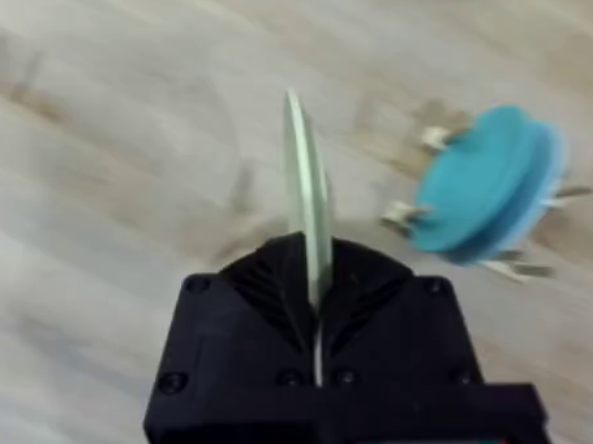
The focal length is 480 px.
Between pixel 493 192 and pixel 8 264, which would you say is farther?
pixel 8 264

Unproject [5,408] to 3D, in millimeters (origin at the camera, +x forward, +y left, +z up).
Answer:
(367, 218, -140)

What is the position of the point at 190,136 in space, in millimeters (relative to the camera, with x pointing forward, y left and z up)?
(384, 84, 69)

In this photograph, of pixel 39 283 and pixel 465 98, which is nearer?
pixel 39 283

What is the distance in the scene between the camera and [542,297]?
1.301 feet

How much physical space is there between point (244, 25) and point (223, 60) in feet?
0.112

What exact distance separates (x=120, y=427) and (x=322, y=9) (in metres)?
0.370

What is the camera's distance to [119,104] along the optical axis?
382mm

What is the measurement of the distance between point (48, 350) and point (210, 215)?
159 mm

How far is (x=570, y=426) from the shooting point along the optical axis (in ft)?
1.297

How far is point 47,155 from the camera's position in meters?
0.377

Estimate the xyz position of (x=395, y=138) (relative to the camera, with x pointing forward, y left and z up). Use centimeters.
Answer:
(39.3, -8.2, 7.0)

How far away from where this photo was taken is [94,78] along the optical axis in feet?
1.253

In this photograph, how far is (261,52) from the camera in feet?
1.278

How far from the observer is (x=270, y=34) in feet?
1.281

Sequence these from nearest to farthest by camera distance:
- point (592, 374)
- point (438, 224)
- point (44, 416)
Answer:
point (438, 224) → point (44, 416) → point (592, 374)

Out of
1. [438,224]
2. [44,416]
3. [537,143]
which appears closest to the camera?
[537,143]

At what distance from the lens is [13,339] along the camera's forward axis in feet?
1.213

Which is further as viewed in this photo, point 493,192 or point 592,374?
point 592,374

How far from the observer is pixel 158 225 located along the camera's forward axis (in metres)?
0.380

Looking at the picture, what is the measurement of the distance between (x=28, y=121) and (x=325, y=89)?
0.236 meters

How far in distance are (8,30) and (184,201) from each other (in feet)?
0.634

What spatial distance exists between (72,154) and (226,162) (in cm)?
11.9
